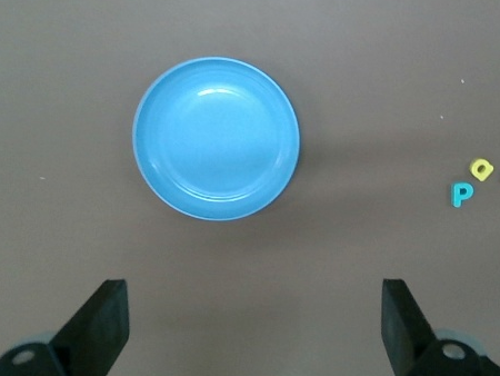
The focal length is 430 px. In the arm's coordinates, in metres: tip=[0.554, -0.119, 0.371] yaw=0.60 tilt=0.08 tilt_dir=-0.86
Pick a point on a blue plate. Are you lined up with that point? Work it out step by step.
Blue plate: pixel (217, 131)
Going straight down, the gripper lands at: (272, 127)
Gap right in the picture ≈ -0.068 m
Gap up in the picture ≈ -0.004 m
Picture right, in the arm's axes = (cos(yaw), sin(yaw)) = (cos(0.60), sin(0.60)) = (0.825, 0.565)
Picture up, in the arm's axes = (-sin(yaw), cos(yaw)) = (-0.565, 0.825)
Move = gap right × picture right + gap up × picture up = -0.068 × (0.825, 0.565) + (-0.004) × (-0.565, 0.825) = (-0.054, -0.042) m
New position = tip + move = (0.554, -0.119) + (-0.054, -0.042) = (0.500, -0.161) m
Distance to move = √((-0.054)² + (-0.042)²) = 0.068 m
Lined up (within 0.02 m)? 0.068 ≥ 0.02, so no
